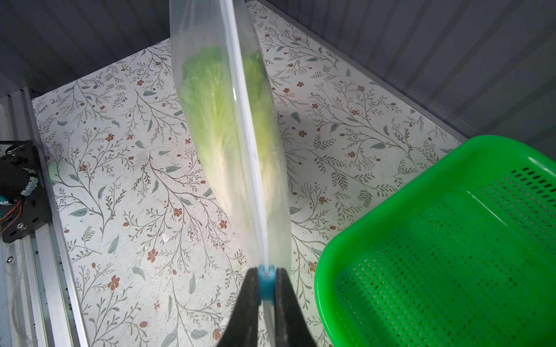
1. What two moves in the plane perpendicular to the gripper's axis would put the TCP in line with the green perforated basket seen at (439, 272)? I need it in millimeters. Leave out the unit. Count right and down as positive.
+262, +177
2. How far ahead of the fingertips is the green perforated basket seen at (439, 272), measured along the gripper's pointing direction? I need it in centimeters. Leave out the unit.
13
